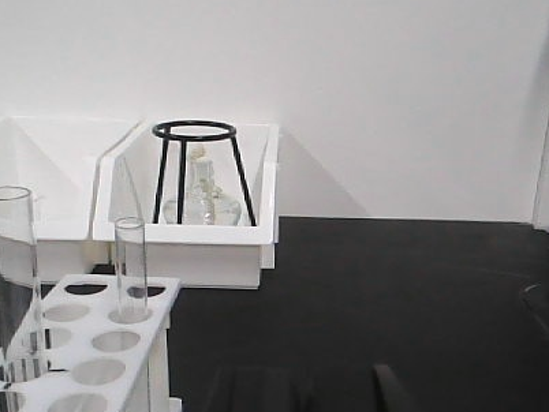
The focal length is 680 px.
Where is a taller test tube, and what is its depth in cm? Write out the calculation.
Pixel: (7, 203)
Edges: (7, 185), (24, 380)
Apparent size = sqrt((24 - 7)**2 + (380 - 185)**2) = 196 px
True size ~ 8.6 cm
Distance = focal length * true size / apparent size = 680 * 8.6 / 196 = 29.8 cm
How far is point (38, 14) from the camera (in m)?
0.73
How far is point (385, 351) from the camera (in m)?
0.52
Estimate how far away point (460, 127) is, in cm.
78.2
